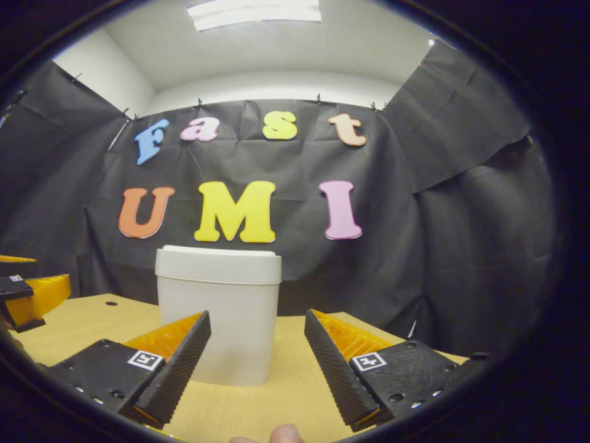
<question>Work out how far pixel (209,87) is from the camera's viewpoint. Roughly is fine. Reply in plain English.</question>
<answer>The camera is separated from pixel (209,87) by 1.35 metres.</answer>
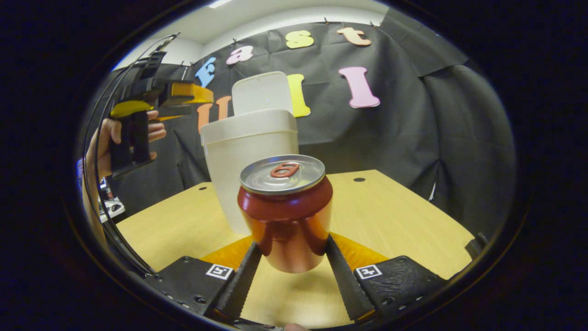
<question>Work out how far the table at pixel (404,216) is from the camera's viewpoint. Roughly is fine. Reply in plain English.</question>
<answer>The camera is separated from the table at pixel (404,216) by 0.27 metres.</answer>
